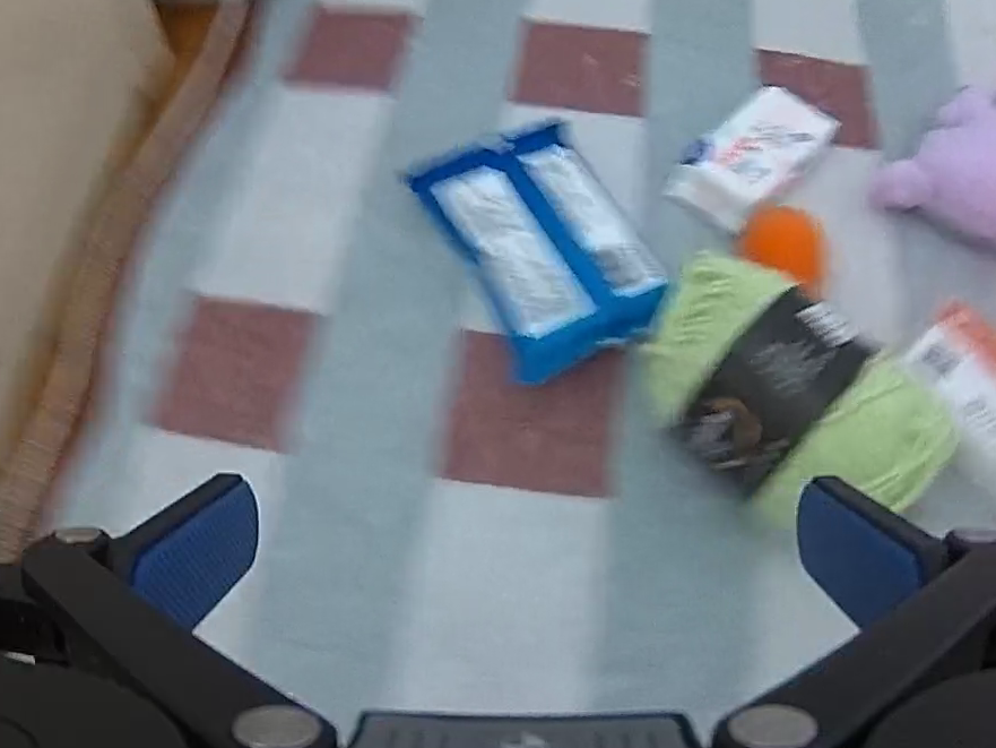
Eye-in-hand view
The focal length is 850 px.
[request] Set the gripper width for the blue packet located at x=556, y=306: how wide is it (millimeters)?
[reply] 71 mm.
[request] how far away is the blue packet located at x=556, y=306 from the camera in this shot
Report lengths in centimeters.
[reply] 35 cm.
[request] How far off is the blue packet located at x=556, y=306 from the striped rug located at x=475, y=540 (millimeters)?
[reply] 101 mm.
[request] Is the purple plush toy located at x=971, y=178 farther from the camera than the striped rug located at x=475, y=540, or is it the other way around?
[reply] The purple plush toy.
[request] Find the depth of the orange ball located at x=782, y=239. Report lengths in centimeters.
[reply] 36 cm.
